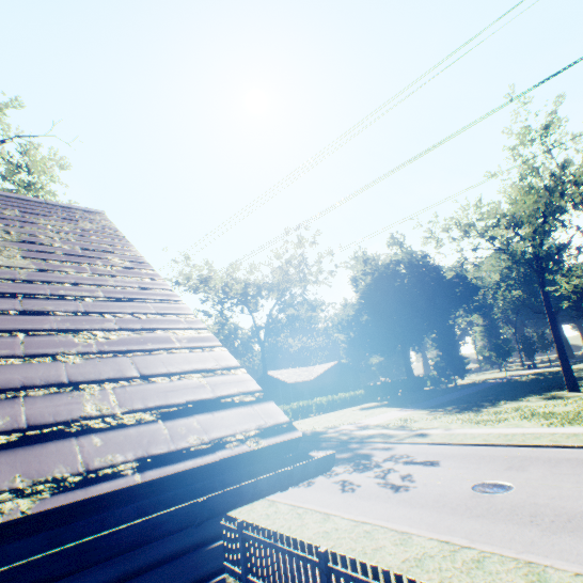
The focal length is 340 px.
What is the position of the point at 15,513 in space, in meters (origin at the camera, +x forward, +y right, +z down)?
(1.29, -1.04, 0.84)

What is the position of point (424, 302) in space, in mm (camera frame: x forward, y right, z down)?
(52535, 20690, 1883)

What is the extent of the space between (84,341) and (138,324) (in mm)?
520

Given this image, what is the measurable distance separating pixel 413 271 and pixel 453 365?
17.0 meters

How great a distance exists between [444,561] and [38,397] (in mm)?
7781

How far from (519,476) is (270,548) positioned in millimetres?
8625

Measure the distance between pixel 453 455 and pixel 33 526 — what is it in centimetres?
1601

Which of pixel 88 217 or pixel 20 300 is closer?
pixel 20 300

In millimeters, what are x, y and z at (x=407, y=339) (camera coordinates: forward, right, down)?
(52280, 17994, 7497)

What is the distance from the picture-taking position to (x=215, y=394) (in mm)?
2337

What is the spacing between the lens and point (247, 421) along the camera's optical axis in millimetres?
2162

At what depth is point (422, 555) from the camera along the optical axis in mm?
6676

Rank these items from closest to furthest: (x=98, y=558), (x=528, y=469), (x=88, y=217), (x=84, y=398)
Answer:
(x=98, y=558), (x=84, y=398), (x=88, y=217), (x=528, y=469)

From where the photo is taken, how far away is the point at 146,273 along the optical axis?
171 inches

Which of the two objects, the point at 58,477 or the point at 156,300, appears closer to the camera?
the point at 58,477

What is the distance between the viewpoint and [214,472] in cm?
183

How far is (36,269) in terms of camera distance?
3.52 m

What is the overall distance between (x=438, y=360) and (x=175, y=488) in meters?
60.8

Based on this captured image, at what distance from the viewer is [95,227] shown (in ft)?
19.2

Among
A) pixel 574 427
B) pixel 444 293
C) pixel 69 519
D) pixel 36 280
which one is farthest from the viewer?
pixel 444 293

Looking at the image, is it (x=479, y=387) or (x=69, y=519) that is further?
(x=479, y=387)

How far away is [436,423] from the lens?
2226cm

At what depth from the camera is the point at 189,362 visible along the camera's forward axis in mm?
2638
